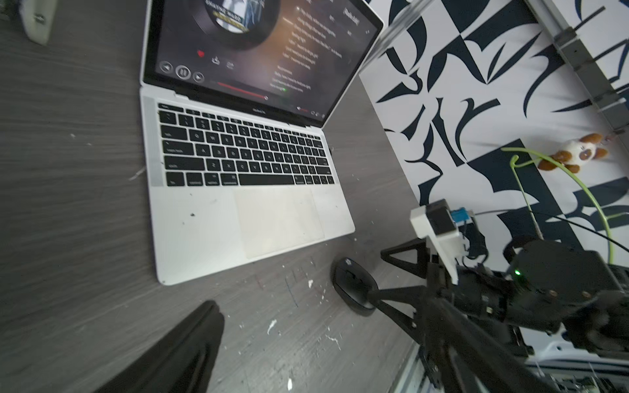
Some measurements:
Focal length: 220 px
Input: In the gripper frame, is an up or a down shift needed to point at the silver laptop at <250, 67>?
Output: Shift up.
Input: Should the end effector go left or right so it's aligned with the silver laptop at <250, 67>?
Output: I'm going with left.
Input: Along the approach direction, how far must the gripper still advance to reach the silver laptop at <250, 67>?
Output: Around 27.2 cm forward.
